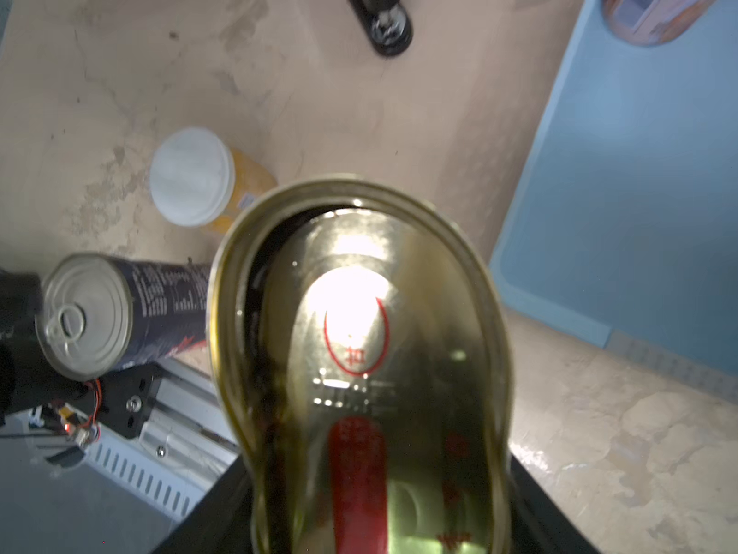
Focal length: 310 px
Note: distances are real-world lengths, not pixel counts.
The distance separating point (x=133, y=505) and point (x=108, y=110) is roughly 388 millimetres.
Seen from the camera, of point (x=208, y=115) and point (x=669, y=62) the further one is point (x=208, y=115).
Along the camera's viewing axis, point (x=133, y=505) is 315 millimetres out.
A string stretched from point (x=683, y=60) to point (x=208, y=115) would measure 405 millimetres.
A straight line from point (x=669, y=62) to point (x=275, y=488) would be 345 millimetres long.
Point (x=275, y=488) lies at roughly 76 millimetres from the camera.
